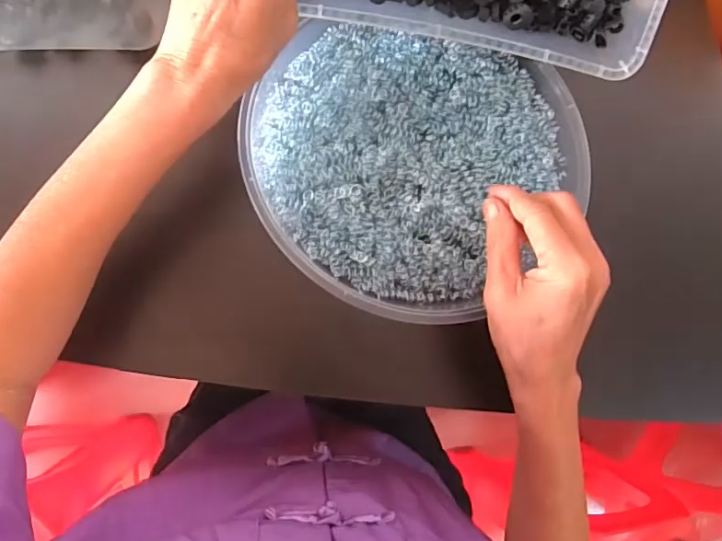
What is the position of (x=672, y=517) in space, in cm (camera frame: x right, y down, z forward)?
(50.8, 37.6, 73.4)

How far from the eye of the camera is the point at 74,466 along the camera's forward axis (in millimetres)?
748

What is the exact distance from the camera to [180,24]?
265 millimetres

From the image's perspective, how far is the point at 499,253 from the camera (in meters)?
0.317

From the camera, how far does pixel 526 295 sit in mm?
301

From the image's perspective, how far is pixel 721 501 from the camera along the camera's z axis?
0.751m

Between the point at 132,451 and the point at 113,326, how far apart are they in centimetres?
55.9

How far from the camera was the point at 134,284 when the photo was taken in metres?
0.403

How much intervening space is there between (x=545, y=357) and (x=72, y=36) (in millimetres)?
389

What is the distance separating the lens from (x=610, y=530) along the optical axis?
71.9 centimetres

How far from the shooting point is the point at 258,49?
0.899 ft

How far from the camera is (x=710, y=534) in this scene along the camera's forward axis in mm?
702

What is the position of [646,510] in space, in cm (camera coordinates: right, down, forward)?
(46.8, 36.9, 75.9)

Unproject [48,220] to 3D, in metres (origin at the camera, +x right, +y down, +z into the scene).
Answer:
(-0.155, -0.027, 0.251)
